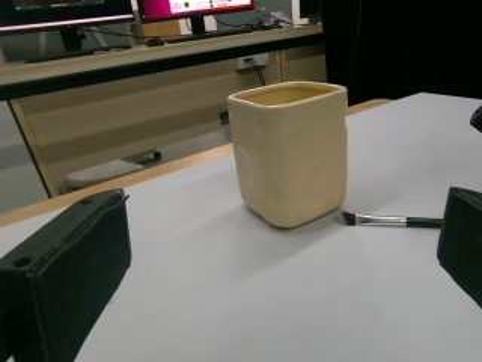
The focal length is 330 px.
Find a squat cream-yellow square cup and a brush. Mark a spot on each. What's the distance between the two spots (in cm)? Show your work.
Squat cream-yellow square cup: pixel (285, 115), depth ≈ 23.5 cm
Brush: pixel (350, 219), depth ≈ 28.1 cm
Offset in the image plane ≈ 10.1 cm
Depth offset = 28.1 − 23.5 = 4.6 cm
Distance = √(offset in the image plane² + depth offset²) = √(10.1² + 4.6²) = 11.1 cm
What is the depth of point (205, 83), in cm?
150.5
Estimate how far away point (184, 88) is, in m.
1.46
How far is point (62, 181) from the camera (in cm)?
134.1
